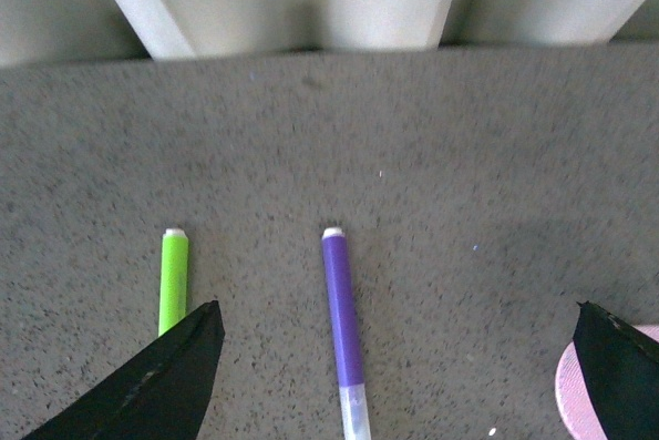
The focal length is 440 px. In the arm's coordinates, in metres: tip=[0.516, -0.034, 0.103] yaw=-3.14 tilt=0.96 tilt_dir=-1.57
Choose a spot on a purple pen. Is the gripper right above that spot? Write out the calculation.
Purple pen: pixel (348, 358)
Spot straight below the gripper: (360, 388)
Gap right in the picture ≈ -0.007 m
Gap up in the picture ≈ 0.016 m
Picture right, in the arm's axes = (cos(yaw), sin(yaw)) = (cos(-3.14), sin(-3.14)) = (-1.000, -0.002)
Picture up, in the arm's axes = (-sin(yaw), cos(yaw)) = (0.002, -1.000)
Move = gap right * picture right + gap up * picture up = -0.007 * (-1.000, -0.002) + 0.016 * (0.002, -1.000) = (0.007, -0.016) m
Goal = tip + move = (0.516, -0.034) + (0.007, -0.016) = (0.523, -0.050) m
Distance to move = sqrt(0.007^2 + (-0.016)^2) = 0.017 m
Lined up (within 0.02 m)? 0.017 < 0.02, so yes
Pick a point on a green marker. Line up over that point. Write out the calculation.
Green marker: pixel (175, 243)
Spot straight below the gripper: (360, 388)
Gap right in the picture ≈ -0.119 m
Gap up in the picture ≈ 0.082 m
Picture right, in the arm's axes = (cos(yaw), sin(yaw)) = (cos(-3.14), sin(-3.14)) = (-1.000, -0.002)
Picture up, in the arm's axes = (-sin(yaw), cos(yaw)) = (0.002, -1.000)
Move = gap right * picture right + gap up * picture up = -0.119 * (-1.000, -0.002) + 0.082 * (0.002, -1.000) = (0.119, -0.082) m
Goal = tip + move = (0.516, -0.034) + (0.119, -0.082) = (0.635, -0.116) m
Distance to move = sqrt(0.119^2 + (-0.082)^2) = 0.145 m
Lined up to begin with (within 0.02 m)? 0.145 >= 0.02, so no
